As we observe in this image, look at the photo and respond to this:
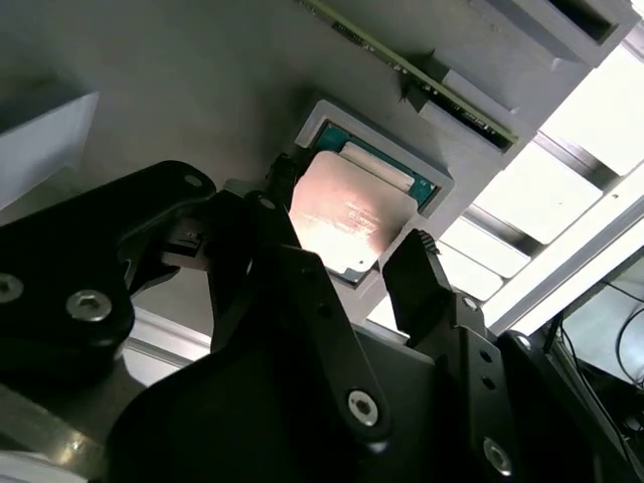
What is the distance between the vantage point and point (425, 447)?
0.222 feet

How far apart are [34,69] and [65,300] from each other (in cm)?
11.7

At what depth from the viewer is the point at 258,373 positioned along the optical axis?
6.9 cm

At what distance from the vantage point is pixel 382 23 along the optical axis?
126 millimetres

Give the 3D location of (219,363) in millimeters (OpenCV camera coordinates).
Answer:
(-17, 21, 68)

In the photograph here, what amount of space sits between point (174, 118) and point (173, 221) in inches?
2.53

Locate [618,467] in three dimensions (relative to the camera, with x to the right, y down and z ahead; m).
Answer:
(0.060, 0.046, 0.079)

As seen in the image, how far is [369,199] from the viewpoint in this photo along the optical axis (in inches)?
5.65

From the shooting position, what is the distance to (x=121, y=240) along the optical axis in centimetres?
7.7

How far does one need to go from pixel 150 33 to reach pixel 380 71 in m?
0.077

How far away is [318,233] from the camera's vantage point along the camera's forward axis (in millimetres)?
151

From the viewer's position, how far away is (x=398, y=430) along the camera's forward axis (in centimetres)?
6.8

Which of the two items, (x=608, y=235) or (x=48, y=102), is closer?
(x=48, y=102)

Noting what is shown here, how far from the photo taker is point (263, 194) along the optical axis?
11.6 cm

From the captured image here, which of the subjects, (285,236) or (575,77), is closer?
(285,236)

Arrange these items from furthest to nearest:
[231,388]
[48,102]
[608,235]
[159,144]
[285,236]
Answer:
1. [608,235]
2. [159,144]
3. [48,102]
4. [285,236]
5. [231,388]

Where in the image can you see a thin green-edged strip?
(403, 65)
